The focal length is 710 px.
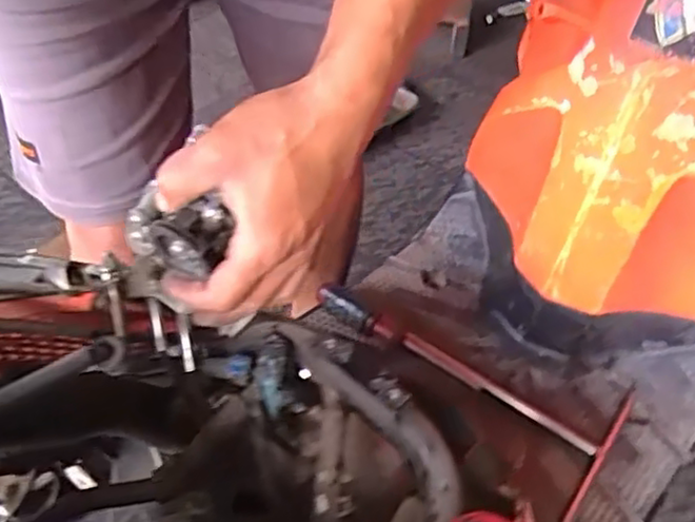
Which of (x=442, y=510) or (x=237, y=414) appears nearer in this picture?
(x=442, y=510)

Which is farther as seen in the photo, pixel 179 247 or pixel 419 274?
pixel 419 274

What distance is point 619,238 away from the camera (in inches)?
25.27

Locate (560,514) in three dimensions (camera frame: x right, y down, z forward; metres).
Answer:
(0.184, 0.218, 0.615)

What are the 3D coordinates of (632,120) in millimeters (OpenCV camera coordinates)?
(233, -115, 585)

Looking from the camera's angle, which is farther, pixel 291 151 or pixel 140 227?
pixel 140 227

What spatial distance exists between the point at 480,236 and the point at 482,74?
2.670ft

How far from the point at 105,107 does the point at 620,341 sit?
548 millimetres

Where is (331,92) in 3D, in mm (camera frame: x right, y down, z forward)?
(-8, -87, 367)

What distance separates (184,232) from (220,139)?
0.055m

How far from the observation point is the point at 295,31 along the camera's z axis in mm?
670

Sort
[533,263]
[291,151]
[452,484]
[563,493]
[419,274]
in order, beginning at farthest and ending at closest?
[419,274], [533,263], [563,493], [452,484], [291,151]

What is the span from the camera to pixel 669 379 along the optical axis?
0.739 meters

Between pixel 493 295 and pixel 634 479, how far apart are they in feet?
0.770

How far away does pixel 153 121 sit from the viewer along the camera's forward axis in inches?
23.10

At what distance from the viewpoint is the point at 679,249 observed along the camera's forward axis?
2.094 ft

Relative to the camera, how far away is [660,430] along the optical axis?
707 mm

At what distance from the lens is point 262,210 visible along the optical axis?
1.215 ft

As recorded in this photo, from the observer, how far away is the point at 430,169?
55.43 inches

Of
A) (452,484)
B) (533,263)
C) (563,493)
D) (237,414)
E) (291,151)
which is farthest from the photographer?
(533,263)

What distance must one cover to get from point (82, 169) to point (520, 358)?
1.532 feet

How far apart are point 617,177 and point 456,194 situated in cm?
28.9

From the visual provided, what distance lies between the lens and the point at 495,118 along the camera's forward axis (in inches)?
32.04
